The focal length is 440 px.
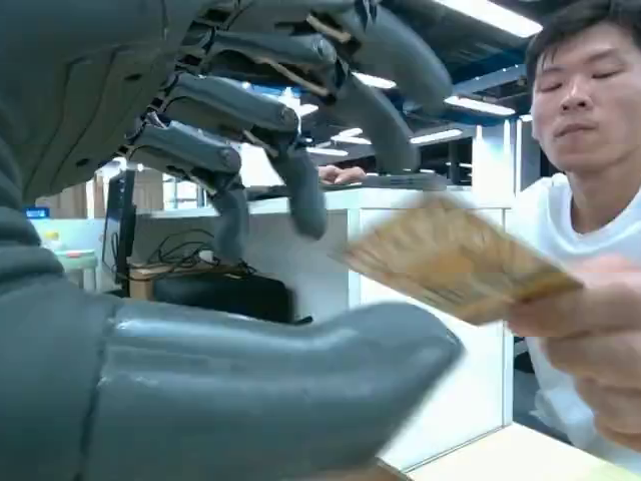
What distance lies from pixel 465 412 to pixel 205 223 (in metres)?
0.724

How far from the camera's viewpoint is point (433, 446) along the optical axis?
1.399ft

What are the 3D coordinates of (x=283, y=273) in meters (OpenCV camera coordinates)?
(-0.068, 0.061, 0.817)

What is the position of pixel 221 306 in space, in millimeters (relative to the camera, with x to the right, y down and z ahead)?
(-169, 113, 754)

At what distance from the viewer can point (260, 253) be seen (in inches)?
34.84

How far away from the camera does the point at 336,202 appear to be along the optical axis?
386mm

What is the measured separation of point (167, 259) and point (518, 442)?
0.891m

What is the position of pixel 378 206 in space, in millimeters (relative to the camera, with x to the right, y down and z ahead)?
(49, -28, 368)

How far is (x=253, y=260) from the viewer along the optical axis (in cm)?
90.8

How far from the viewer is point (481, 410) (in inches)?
18.16

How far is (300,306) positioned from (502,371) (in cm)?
38.3

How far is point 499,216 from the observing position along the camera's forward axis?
1.488 ft

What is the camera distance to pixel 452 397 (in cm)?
43.5

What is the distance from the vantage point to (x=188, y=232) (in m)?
1.044

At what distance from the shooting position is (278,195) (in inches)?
21.03

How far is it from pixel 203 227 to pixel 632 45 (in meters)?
0.838
